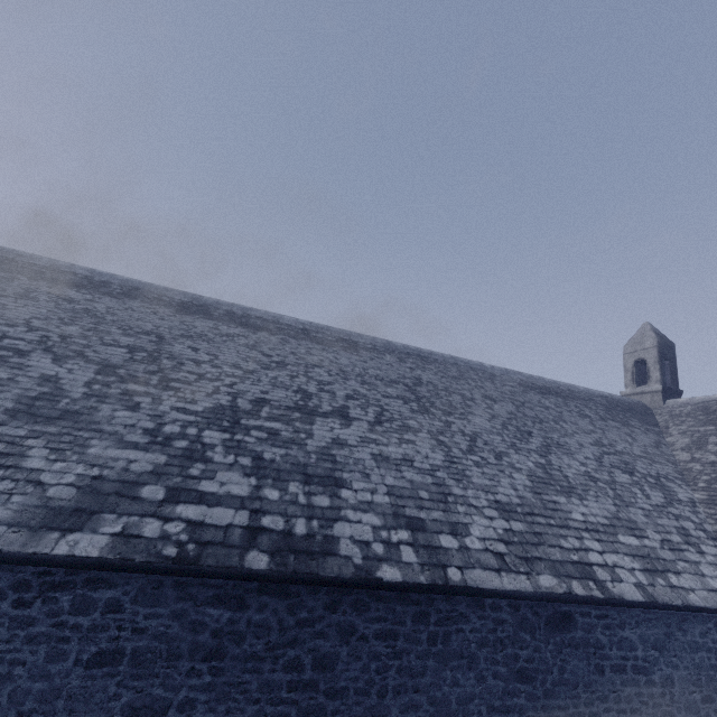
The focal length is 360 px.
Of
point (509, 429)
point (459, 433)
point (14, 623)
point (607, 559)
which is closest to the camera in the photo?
point (14, 623)

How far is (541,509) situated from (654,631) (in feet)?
8.70

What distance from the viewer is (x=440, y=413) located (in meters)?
10.3

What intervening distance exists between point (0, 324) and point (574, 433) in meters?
15.8

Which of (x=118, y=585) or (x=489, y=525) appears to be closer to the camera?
(x=118, y=585)

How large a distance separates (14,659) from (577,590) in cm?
828

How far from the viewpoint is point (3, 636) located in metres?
4.29

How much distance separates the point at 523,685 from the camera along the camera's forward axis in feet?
19.3

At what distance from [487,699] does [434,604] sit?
5.46ft

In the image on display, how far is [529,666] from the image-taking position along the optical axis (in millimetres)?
5973

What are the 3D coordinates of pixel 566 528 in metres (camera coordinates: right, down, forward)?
(4.47, 3.65, 7.71)

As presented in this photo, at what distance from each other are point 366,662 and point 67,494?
16.4 feet

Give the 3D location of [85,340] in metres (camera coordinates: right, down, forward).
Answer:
(-6.49, -0.44, 8.52)

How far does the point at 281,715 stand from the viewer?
4879 millimetres

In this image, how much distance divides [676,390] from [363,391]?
15.5 metres

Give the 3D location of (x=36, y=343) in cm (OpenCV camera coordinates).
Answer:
(-705, -33, 785)

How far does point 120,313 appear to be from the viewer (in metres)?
10.1

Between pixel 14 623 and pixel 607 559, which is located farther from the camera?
pixel 607 559

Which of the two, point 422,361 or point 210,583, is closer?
point 210,583

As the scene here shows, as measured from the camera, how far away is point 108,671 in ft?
14.7

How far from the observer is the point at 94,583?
4.64 metres

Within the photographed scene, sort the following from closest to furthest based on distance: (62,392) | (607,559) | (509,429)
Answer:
1. (62,392)
2. (607,559)
3. (509,429)

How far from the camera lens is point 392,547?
6004 millimetres
